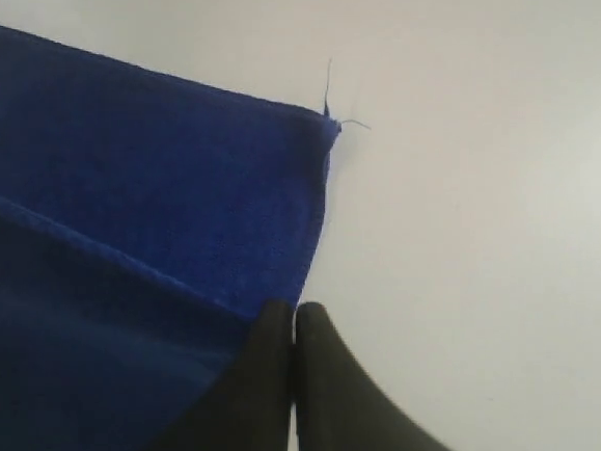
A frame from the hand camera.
the towel near (149, 186) camera range (cm): 29.4
sensor-to-spot at pixel (488, 368) distance (cm): 27.0
line length the towel near (149, 186) to the spot at pixel (38, 136) (cm): 7.6
the spot at pixel (38, 136) z-depth (cm): 30.3
the spot at pixel (105, 122) to the spot at pixel (507, 110) straight line (cm): 24.4
the spot at pixel (105, 122) z-depth (cm): 30.5
